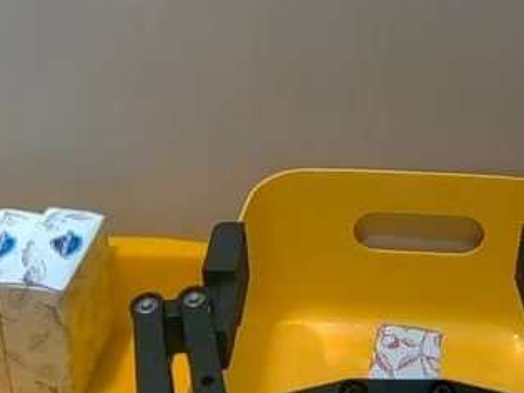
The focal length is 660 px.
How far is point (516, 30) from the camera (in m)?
0.342
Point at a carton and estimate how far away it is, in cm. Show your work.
Pixel: (408, 347)
Edge pixels: (371, 352), (439, 352)
Size in pixels = 439 - 371 = 68 px
Physical size ~ 3.6 cm
Distance from the camera = focal length * physical size / size in pixels = 660 * 3.6 / 68 = 34.9 cm
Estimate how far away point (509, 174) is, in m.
0.389
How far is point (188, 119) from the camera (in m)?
0.380
